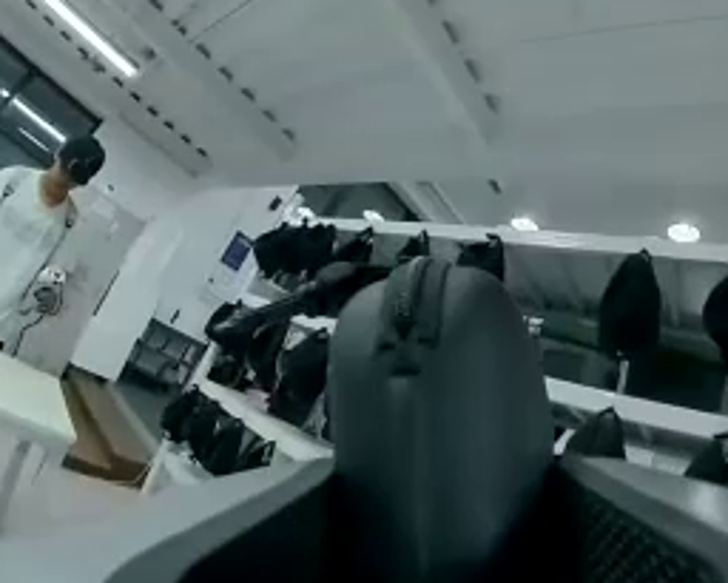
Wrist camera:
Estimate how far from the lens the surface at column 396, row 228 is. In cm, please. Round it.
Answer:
158 cm
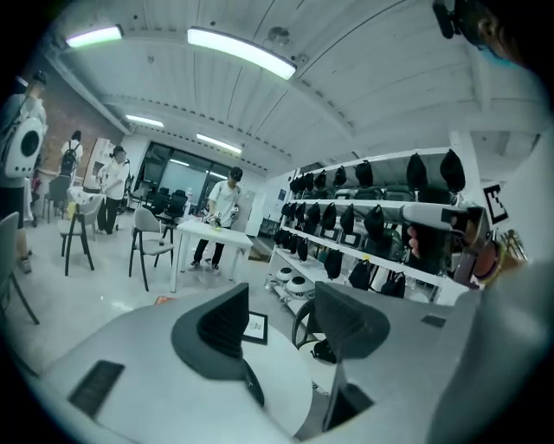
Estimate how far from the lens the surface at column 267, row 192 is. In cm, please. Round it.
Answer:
517 cm
